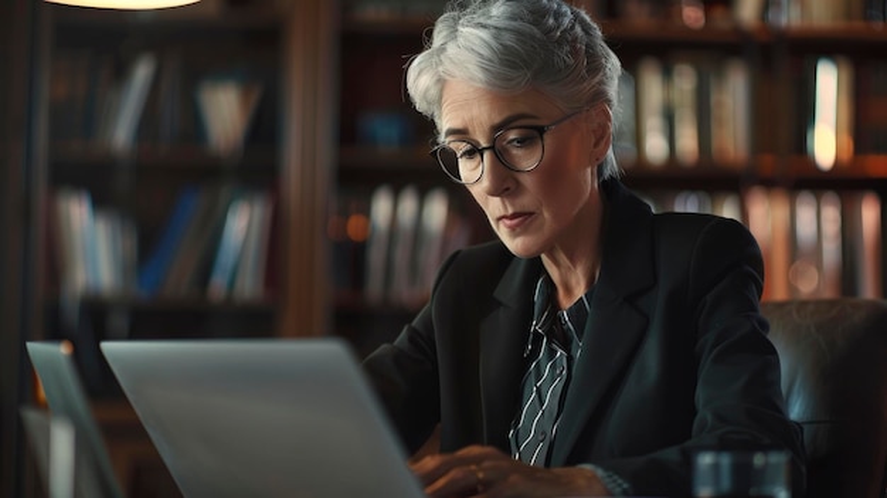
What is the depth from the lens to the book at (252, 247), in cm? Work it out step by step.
Edge pixels: (258, 192), (246, 302)
True span across the line of sight ≈ 31.1 cm
Apparent span = √((258 − 246)² + (302 − 192)²) = 111 px
Focal length ≈ 1320 px
Depth = focal length × true span / apparent span = 1320 × 31.1 / 111 = 369.8 cm
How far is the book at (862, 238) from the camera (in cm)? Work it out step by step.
Edge pixels: (860, 191), (862, 297)
True span across the line of sight ≈ 29.4 cm
Apparent span = √((862 − 860)² + (297 − 191)²) = 106 px
Depth = focal length × true span / apparent span = 1320 × 29.4 / 106 = 366.1 cm
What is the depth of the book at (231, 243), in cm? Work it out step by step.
Edge pixels: (244, 196), (215, 302)
True span across the line of sight ≈ 30.8 cm
Apparent span = √((244 − 215)² + (302 − 196)²) = 110 px
Depth = focal length × true span / apparent span = 1320 × 30.8 / 110 = 369.6 cm
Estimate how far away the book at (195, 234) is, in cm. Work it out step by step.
Edge pixels: (219, 183), (176, 299)
True span across the line of sight ≈ 34.7 cm
Apparent span = √((219 − 176)² + (299 − 183)²) = 124 px
Depth = focal length × true span / apparent span = 1320 × 34.7 / 124 = 369.4 cm
